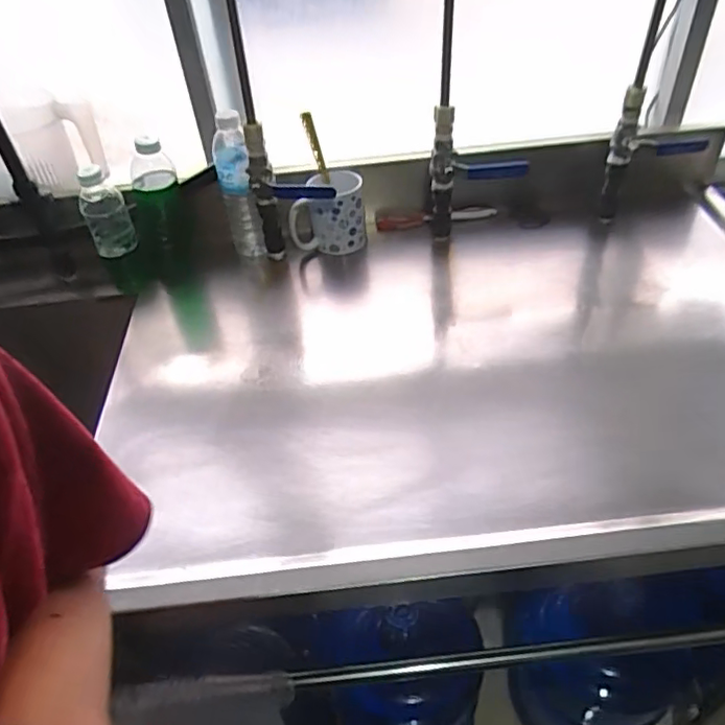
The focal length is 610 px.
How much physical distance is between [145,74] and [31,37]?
0.157 m

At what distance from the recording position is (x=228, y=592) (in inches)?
21.57

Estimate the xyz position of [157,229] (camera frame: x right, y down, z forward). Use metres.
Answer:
(-0.287, -0.186, 0.855)

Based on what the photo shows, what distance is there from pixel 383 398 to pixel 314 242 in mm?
296

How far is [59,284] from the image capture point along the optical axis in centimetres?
88.7

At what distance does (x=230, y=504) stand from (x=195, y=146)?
634 millimetres

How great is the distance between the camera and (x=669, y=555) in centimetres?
55.1

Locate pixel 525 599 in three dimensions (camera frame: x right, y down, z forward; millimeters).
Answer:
(300, 434, 1124)

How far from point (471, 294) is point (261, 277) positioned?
0.996ft

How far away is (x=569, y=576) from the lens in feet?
1.832

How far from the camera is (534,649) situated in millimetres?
778

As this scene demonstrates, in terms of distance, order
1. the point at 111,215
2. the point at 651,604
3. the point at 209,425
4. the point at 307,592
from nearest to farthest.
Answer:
the point at 307,592, the point at 209,425, the point at 111,215, the point at 651,604

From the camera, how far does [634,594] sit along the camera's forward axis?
1047 mm

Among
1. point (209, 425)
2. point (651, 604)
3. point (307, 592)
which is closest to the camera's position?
point (307, 592)

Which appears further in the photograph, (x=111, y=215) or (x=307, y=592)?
(x=111, y=215)

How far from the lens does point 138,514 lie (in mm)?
361

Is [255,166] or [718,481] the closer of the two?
[718,481]

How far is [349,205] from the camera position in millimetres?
834

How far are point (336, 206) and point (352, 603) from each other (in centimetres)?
51.1

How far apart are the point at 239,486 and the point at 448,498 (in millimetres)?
218

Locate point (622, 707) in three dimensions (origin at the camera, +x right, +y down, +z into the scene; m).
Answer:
(0.403, 0.535, 0.950)

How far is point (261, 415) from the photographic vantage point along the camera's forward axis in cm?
70.5

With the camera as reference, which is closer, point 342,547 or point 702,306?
point 342,547
